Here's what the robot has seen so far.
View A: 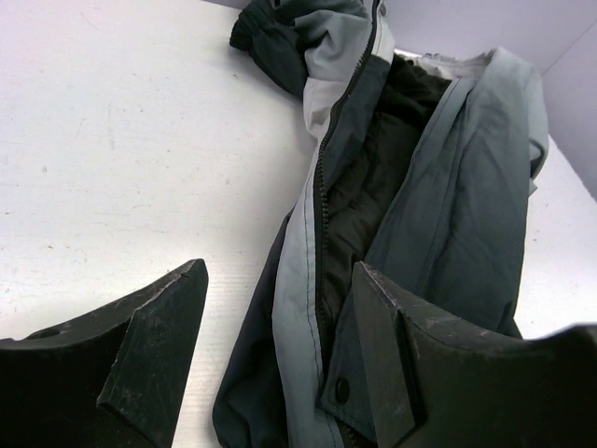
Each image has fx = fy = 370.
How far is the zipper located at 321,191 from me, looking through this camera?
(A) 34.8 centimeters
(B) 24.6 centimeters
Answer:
(B) 24.6 centimeters
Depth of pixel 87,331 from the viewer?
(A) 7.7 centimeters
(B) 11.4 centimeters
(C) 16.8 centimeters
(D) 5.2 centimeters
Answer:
(A) 7.7 centimeters
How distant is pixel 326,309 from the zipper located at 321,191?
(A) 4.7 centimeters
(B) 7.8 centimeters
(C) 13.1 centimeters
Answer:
(B) 7.8 centimeters
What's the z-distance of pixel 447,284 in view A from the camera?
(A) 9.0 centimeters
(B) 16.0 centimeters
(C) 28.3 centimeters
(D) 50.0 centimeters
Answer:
(C) 28.3 centimeters
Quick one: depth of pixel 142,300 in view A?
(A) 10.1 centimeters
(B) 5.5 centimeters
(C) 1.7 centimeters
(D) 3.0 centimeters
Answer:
(A) 10.1 centimeters
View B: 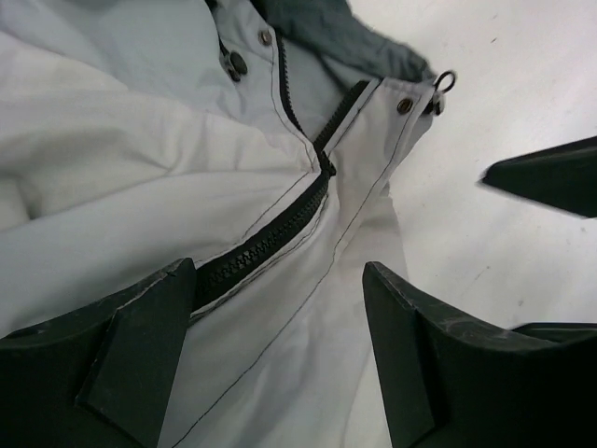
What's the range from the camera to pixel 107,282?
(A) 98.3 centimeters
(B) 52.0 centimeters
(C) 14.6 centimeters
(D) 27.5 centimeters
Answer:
(C) 14.6 centimeters
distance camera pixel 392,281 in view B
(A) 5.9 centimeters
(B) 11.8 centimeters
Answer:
(B) 11.8 centimeters
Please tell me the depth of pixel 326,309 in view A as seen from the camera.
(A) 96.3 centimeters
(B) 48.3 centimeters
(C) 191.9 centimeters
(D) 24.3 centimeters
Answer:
(D) 24.3 centimeters
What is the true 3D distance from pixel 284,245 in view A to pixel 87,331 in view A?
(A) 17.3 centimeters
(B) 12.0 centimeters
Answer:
(A) 17.3 centimeters
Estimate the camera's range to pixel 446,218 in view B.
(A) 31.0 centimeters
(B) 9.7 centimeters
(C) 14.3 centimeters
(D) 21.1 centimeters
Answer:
(A) 31.0 centimeters
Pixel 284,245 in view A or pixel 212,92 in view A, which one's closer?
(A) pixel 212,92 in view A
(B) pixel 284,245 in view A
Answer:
(B) pixel 284,245 in view A
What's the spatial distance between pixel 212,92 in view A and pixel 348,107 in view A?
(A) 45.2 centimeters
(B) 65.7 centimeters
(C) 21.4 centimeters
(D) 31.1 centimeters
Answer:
(C) 21.4 centimeters
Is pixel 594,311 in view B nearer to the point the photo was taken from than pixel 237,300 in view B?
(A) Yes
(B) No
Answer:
(B) No
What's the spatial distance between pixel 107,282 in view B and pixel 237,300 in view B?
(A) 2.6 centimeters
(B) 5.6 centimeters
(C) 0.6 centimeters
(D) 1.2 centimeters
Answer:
(B) 5.6 centimeters
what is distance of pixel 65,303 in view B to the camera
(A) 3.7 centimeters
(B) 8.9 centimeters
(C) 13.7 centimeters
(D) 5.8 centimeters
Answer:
(C) 13.7 centimeters
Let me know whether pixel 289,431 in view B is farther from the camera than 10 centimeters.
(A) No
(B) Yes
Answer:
(B) Yes
